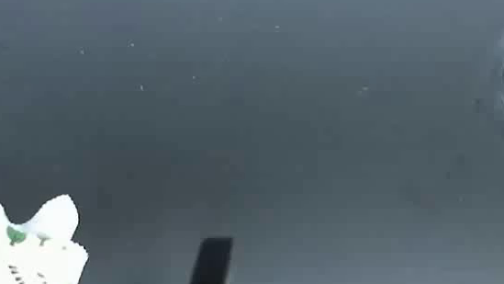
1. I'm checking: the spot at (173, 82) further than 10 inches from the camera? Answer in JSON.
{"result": true}
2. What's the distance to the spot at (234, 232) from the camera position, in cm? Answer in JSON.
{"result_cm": 67.6}
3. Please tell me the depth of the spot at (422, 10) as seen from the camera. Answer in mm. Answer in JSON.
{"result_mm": 618}
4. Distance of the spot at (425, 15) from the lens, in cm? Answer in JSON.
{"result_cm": 62.1}
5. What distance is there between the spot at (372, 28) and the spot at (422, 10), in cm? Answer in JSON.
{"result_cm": 5.0}
